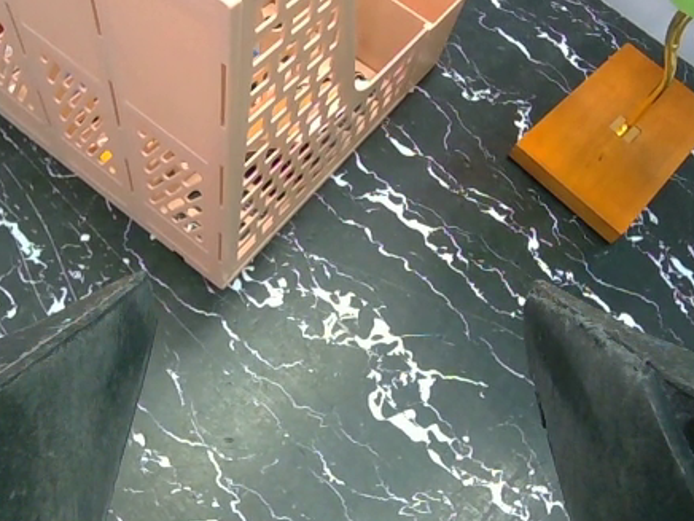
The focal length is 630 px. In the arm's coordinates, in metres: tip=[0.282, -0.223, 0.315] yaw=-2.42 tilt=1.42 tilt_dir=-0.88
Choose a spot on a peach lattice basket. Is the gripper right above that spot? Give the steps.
Peach lattice basket: at (201, 53)
Where the gripper would land: (247, 480)
Gap right in the picture ≈ -0.047 m
Gap up in the picture ≈ 0.130 m
Picture right, in the arm's axes = (cos(yaw), sin(yaw)) = (cos(-2.42), sin(-2.42)) = (-0.751, -0.661)
Picture up, in the arm's axes = (-sin(yaw), cos(yaw)) = (0.661, -0.751)
Move = gap right × picture right + gap up × picture up = -0.047 × (-0.751, -0.661) + 0.130 × (0.661, -0.751) = (0.121, -0.067) m
Target = tip + move = (0.282, -0.223) + (0.121, -0.067) = (0.403, -0.290) m
Length of the move = √(0.121² + (-0.067)²) = 0.138 m
Lined up (within 0.02 m)? 0.138 ≥ 0.02, so no
